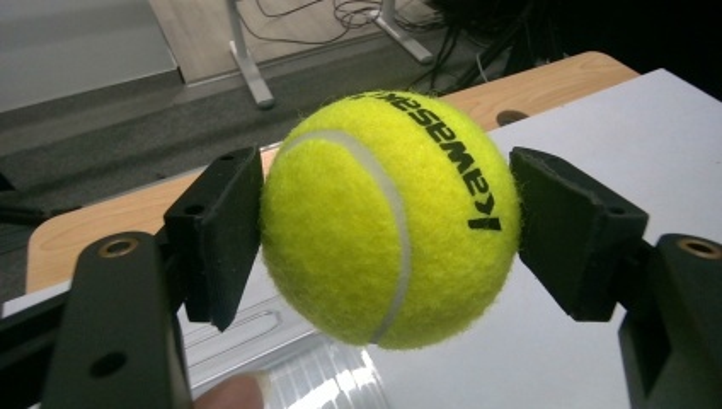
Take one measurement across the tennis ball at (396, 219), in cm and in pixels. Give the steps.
Physical span ≈ 5.6 cm
Edge pixels: (261, 219), (518, 219)
Span in pixels = 518 − 261 = 257 px
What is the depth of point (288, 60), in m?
1.76
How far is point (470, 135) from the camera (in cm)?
7.2
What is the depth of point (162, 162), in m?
1.32
